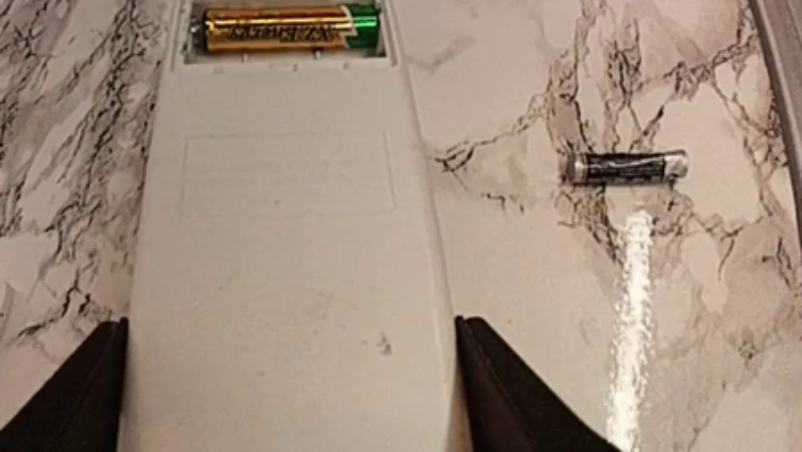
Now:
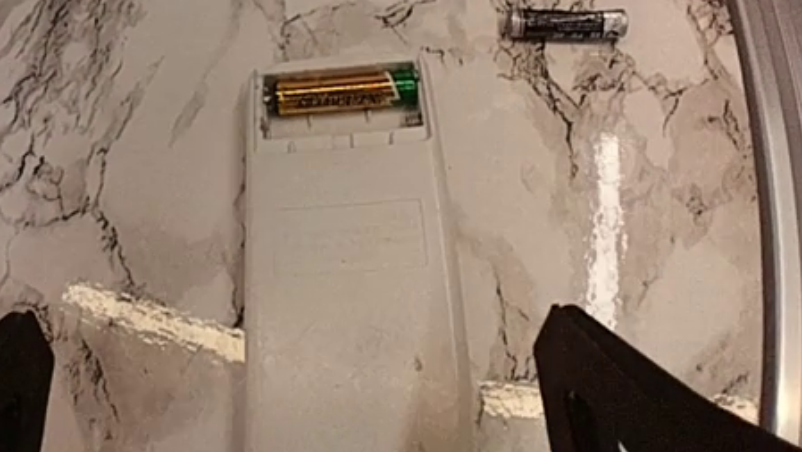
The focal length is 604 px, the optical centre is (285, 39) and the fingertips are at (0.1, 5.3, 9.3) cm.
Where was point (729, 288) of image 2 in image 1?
[775, 431]
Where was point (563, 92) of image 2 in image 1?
[622, 237]
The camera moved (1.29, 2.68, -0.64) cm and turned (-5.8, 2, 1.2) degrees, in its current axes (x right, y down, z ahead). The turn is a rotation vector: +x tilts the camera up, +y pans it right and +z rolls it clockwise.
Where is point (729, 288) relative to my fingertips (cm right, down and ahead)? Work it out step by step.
Same point in image 1: (775, 431)
Lens distortion: too large to triangulate
Estimated depth ≈ 13.1 cm
Right of the camera ≈ 12.8 cm
Down from the camera ≈ 7.2 cm
Offset = (right, down, depth) - fingertips = (12.8, 7.2, 13.1) - (0.1, 5.3, 9.3) = (12.7, 1.9, 3.8) cm
Would closing now pinch that exact spot? no
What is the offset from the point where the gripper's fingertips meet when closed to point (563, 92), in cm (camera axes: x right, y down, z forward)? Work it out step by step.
Same point in image 1: (622, 237)
Lens distortion: too large to triangulate
Estimated depth ≈ 17.8 cm
Right of the camera ≈ 8.8 cm
Down from the camera ≈ 1.7 cm
Offset = (right, down, depth) - fingertips = (8.8, 1.7, 17.8) - (0.1, 5.3, 9.3) = (8.7, -3.6, 8.5) cm
Would closing now pinch that exact spot? no
